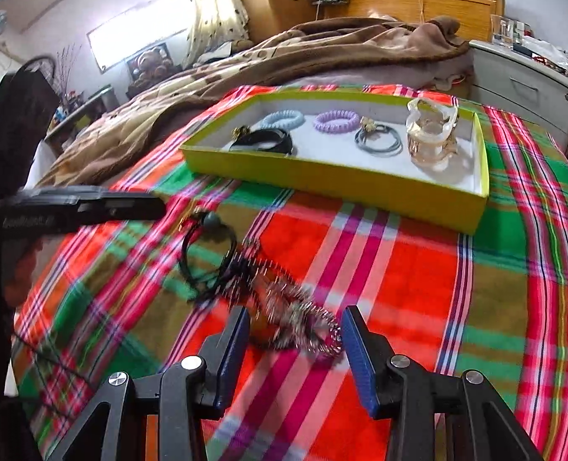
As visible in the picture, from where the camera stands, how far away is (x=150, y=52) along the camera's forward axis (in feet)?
5.572

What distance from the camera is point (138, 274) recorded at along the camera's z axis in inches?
7.11

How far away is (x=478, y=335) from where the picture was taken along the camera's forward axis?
95 mm

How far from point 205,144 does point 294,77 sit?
0.390 metres

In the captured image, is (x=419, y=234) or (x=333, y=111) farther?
(x=333, y=111)

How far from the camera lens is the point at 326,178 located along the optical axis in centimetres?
17.2

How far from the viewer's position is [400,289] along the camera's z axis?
4.96 inches

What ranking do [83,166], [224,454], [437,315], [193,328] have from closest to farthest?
[224,454] < [437,315] < [193,328] < [83,166]

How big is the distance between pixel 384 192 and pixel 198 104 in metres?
0.519

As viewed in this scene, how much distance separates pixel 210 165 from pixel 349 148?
0.133m

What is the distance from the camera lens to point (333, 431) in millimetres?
86

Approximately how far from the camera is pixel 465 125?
0.650 feet

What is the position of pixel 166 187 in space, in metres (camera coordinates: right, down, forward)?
(-0.128, -0.048, 0.257)

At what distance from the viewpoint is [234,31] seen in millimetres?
1966

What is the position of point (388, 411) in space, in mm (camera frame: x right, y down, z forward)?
(31, 53, 58)

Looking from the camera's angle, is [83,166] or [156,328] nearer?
[156,328]

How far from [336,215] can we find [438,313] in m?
0.093

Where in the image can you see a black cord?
(208, 252)
